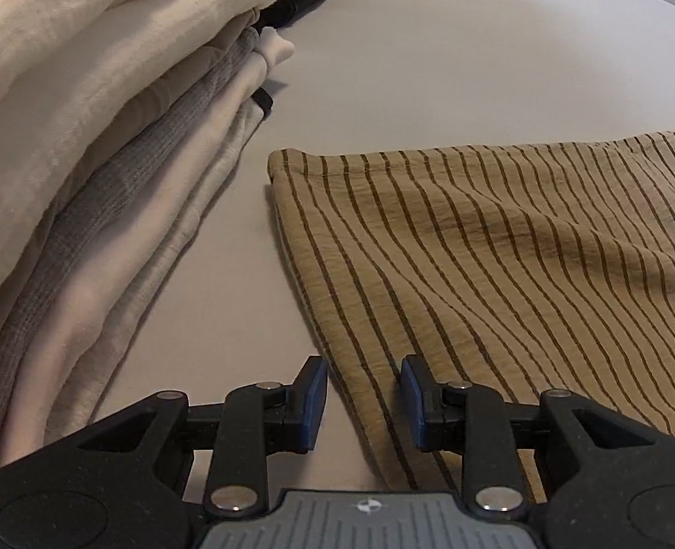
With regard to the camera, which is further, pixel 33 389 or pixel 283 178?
pixel 283 178

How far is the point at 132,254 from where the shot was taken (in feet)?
0.526

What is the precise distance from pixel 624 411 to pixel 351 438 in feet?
0.378

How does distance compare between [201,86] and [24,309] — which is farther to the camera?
[201,86]

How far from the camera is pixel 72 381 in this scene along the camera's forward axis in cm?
14.3

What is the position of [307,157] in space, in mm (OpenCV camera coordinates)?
(-16, -60, 226)

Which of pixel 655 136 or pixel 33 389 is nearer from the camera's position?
pixel 33 389

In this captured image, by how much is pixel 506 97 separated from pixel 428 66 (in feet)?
0.218

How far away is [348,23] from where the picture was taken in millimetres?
359

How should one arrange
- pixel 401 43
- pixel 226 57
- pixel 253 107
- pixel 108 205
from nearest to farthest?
pixel 108 205, pixel 226 57, pixel 253 107, pixel 401 43

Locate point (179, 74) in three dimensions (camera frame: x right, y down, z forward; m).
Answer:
(-0.069, -0.084, 0.169)

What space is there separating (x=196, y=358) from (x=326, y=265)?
6.7 cm

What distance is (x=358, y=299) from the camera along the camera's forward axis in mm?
183

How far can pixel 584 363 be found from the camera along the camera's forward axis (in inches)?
6.77

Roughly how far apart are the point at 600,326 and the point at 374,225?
12.1 cm

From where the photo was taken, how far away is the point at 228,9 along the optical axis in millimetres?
177

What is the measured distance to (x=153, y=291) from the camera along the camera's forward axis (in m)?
0.182

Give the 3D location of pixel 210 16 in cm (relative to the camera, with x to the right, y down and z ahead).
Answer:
(-5.6, -10.9, 16.2)

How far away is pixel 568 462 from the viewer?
0.226 feet

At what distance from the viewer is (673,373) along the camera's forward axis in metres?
0.168

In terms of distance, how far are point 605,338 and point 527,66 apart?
0.896 ft

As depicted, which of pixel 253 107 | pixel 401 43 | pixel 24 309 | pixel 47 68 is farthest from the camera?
pixel 401 43

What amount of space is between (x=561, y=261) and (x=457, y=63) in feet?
0.674
